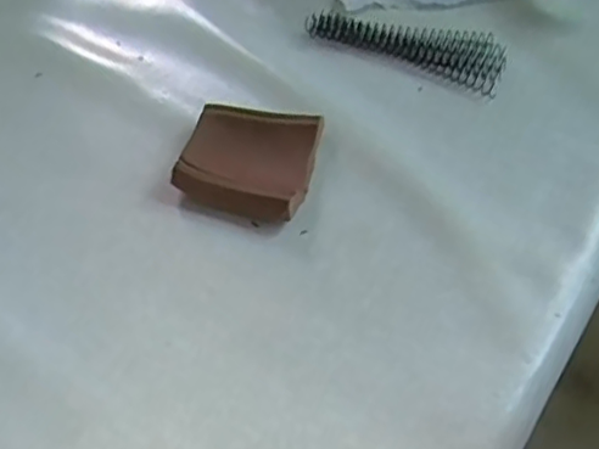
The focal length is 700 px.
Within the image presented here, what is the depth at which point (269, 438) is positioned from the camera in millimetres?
397

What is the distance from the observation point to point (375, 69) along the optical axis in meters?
0.557

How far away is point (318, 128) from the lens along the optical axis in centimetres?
50.3

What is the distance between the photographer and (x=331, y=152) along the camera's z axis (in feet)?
1.702

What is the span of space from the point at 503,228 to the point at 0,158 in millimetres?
364

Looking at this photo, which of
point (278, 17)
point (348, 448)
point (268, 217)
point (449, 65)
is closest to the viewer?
point (348, 448)

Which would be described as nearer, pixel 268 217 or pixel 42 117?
pixel 268 217

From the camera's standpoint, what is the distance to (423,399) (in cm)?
39.8

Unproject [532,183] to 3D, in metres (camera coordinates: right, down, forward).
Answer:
(0.161, -0.029, 0.480)

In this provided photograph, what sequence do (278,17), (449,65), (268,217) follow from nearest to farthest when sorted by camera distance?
(268,217)
(449,65)
(278,17)

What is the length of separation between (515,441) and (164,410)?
202 mm

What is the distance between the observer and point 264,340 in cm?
43.1

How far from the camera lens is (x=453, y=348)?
0.414 meters

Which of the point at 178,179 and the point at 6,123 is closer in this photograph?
the point at 178,179

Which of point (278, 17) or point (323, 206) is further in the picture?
point (278, 17)

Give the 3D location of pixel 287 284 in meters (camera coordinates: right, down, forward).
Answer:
(-0.007, 0.038, 0.451)

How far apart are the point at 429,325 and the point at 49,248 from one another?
10.14 inches

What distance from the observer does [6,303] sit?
46.1cm

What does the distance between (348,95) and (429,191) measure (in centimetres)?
10.5

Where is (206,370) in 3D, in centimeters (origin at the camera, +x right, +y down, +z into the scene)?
(-5.6, 8.8, 42.5)

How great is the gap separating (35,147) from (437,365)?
0.334m

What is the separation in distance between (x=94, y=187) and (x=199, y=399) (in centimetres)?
18.3

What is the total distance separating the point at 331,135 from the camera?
1.723 ft
